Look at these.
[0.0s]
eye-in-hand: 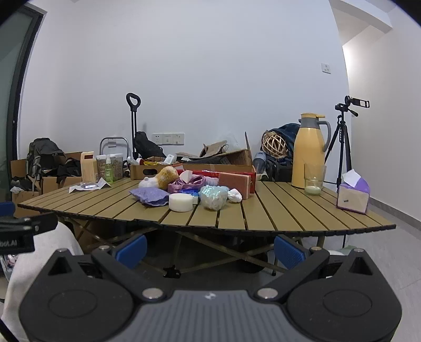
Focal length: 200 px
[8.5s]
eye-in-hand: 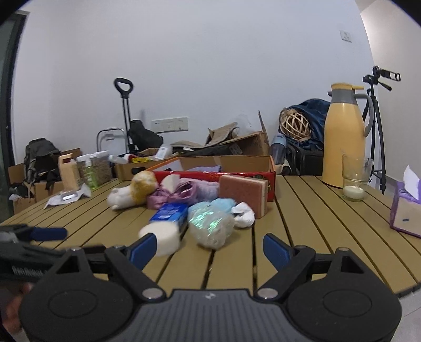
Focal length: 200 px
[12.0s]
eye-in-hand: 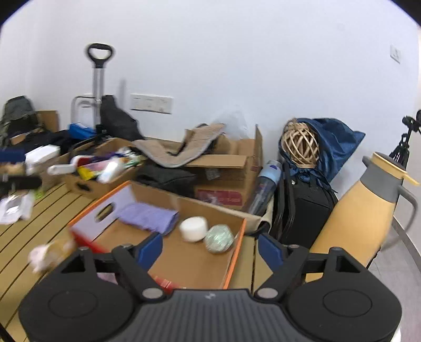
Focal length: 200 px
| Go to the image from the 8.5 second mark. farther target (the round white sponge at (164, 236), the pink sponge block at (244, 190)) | The pink sponge block. |
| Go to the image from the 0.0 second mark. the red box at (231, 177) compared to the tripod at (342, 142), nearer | The red box. |
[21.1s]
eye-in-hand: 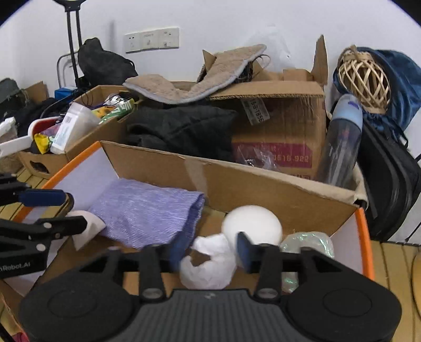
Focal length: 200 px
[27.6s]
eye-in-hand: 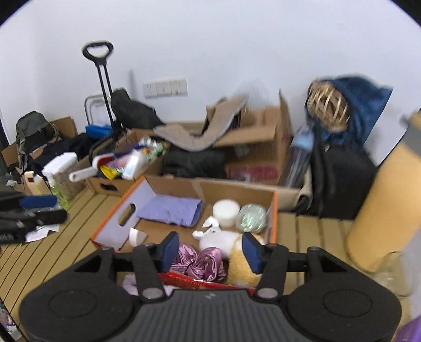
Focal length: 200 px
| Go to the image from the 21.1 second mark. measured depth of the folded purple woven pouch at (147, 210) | 0.191 m. |
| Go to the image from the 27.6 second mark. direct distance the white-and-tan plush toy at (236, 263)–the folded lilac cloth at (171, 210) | 0.200 m. |
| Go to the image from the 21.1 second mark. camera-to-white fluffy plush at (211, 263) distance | 0.132 m. |
